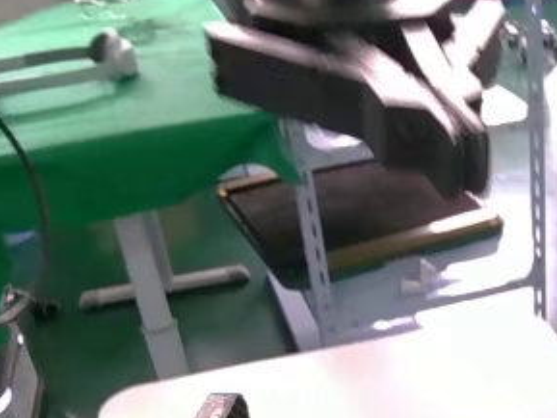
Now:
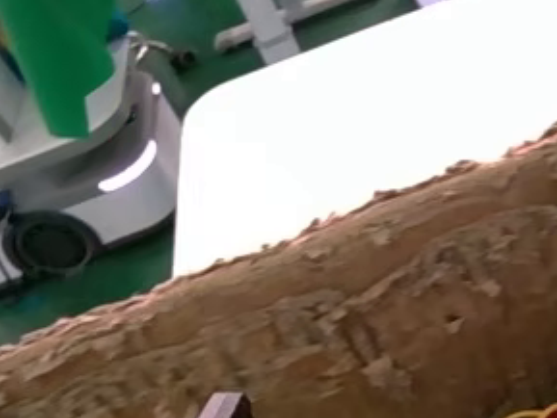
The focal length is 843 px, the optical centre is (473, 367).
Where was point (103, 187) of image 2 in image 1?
out of view
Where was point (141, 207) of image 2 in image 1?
out of view
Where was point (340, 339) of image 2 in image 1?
out of view
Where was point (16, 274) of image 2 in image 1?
out of view
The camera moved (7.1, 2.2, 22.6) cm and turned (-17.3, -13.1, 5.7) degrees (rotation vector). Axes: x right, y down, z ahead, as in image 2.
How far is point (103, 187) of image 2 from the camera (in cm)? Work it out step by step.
Same point in image 1: out of view, so can't triangulate
Estimated depth ≈ 177.3 cm
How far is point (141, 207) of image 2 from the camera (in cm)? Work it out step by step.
Same point in image 1: out of view, so can't triangulate
Estimated depth ≈ 183.3 cm
